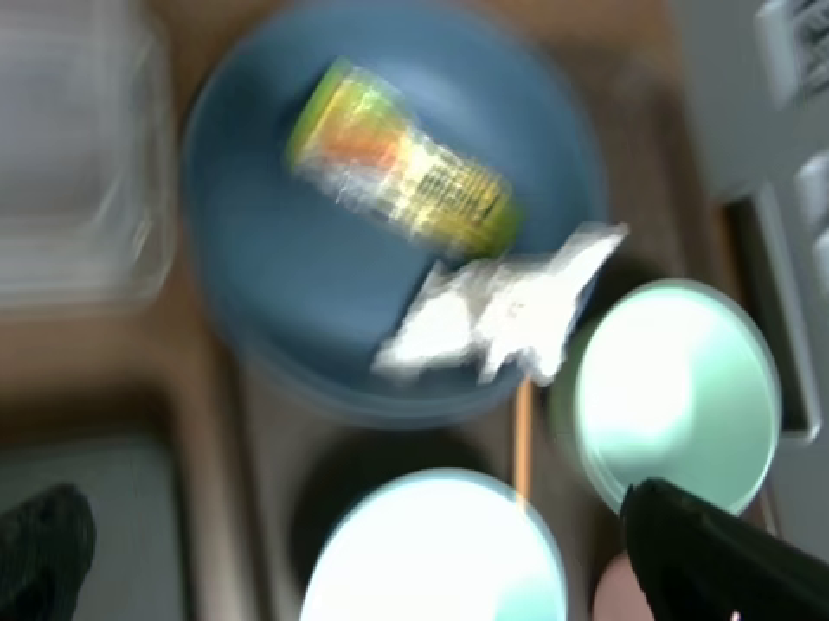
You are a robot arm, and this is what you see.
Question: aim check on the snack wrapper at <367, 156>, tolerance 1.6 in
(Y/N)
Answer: Y.

